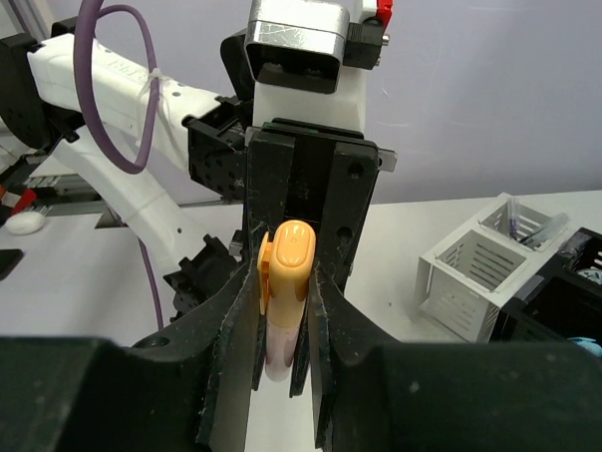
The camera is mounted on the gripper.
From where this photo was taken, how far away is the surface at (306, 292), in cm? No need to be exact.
13 centimeters.

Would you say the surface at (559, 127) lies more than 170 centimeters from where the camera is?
No.

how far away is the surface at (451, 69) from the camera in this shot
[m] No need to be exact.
0.66 meters.

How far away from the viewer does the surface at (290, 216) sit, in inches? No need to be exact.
9 inches.

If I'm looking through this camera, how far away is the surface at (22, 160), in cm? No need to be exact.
286 centimeters.

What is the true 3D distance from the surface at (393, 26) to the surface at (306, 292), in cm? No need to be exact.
61 centimeters.

